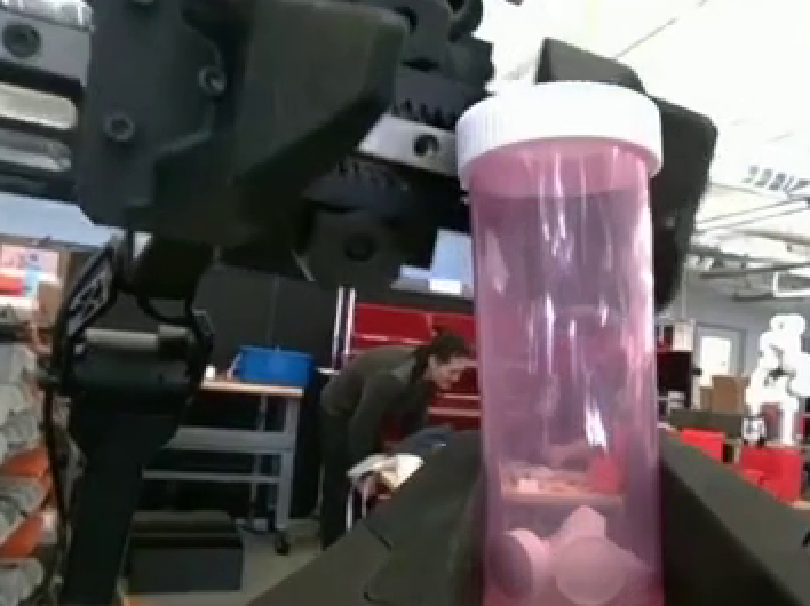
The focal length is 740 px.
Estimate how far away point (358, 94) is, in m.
0.102
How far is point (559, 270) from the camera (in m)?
0.092
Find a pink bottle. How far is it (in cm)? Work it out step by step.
Location: (557, 140)
Edge pixels: (480, 357), (654, 356)
Apparent size = √((654 − 480)² + (357 − 356)²) = 174 px
True size ≈ 2.2 cm
Depth = focal length × true size ÷ apparent size = 740 × 2.2 ÷ 174 = 9.4 cm
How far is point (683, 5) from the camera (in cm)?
353.0
